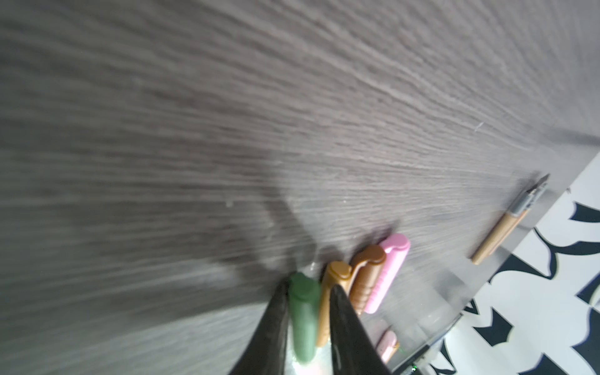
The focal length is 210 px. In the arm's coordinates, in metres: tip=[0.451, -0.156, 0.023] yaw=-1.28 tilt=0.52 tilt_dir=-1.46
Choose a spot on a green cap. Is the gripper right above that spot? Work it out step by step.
Green cap: at (303, 318)
Spot straight below the gripper: (305, 300)
Gap right in the image ≈ -0.004 m
Gap up in the image ≈ -0.002 m
Image right, in the arm's axes = (cos(yaw), sin(yaw)) = (cos(-1.28), sin(-1.28)) = (0.287, -0.958)
Image up, in the arm's axes = (-sin(yaw), cos(yaw)) = (0.958, 0.287)
Move = gap right × image right + gap up × image up = -0.004 × (0.287, -0.958) + (-0.002) × (0.958, 0.287) = (-0.003, 0.003) m
Goal = tip + move = (0.451, -0.156) + (-0.003, 0.003) = (0.448, -0.153) m
Distance to move = √((-0.003)² + 0.003²) = 0.004 m
Lined up (within 0.02 m)? 0.004 < 0.02, so yes
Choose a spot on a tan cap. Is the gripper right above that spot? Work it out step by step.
Tan cap: at (337, 274)
Spot straight below the gripper: (305, 300)
Gap right in the image ≈ 0.017 m
Gap up in the image ≈ 0.007 m
Image right, in the arm's axes = (cos(yaw), sin(yaw)) = (cos(-1.28), sin(-1.28)) = (0.287, -0.958)
Image up, in the arm's axes = (-sin(yaw), cos(yaw)) = (0.958, 0.287)
Move = gap right × image right + gap up × image up = 0.017 × (0.287, -0.958) + 0.007 × (0.958, 0.287) = (0.012, -0.014) m
Goal = tip + move = (0.451, -0.156) + (0.012, -0.014) = (0.463, -0.170) m
Distance to move = √(0.012² + (-0.014)²) = 0.018 m
Lined up (within 0.02 m)? 0.018 < 0.02, so yes
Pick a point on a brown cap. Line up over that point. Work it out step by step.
Brown cap: at (366, 276)
Spot straight below the gripper: (305, 300)
Gap right in the image ≈ 0.037 m
Gap up in the image ≈ -0.008 m, ignoring height (the point only appears above the landing spot because of the viewpoint)
Image right, in the arm's axes = (cos(yaw), sin(yaw)) = (cos(-1.28), sin(-1.28)) = (0.287, -0.958)
Image up, in the arm's axes = (-sin(yaw), cos(yaw)) = (0.958, 0.287)
Move = gap right × image right + gap up × image up = 0.037 × (0.287, -0.958) + (-0.008) × (0.958, 0.287) = (0.003, -0.038) m
Goal = tip + move = (0.451, -0.156) + (0.003, -0.038) = (0.454, -0.194) m
Distance to move = √(0.003² + (-0.038)²) = 0.038 m
Lined up already (within 0.02 m)? 0.038 ≥ 0.02, so no
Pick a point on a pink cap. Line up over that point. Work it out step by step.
Pink cap: at (389, 269)
Spot straight below the gripper: (305, 300)
Gap right in the image ≈ 0.055 m
Gap up in the image ≈ -0.013 m, ignoring height (the point only appears above the landing spot because of the viewpoint)
Image right, in the arm's axes = (cos(yaw), sin(yaw)) = (cos(-1.28), sin(-1.28)) = (0.287, -0.958)
Image up, in the arm's axes = (-sin(yaw), cos(yaw)) = (0.958, 0.287)
Move = gap right × image right + gap up × image up = 0.055 × (0.287, -0.958) + (-0.013) × (0.958, 0.287) = (0.003, -0.056) m
Goal = tip + move = (0.451, -0.156) + (0.003, -0.056) = (0.454, -0.212) m
Distance to move = √(0.003² + (-0.056)²) = 0.056 m
Lined up already (within 0.02 m)? 0.056 ≥ 0.02, so no
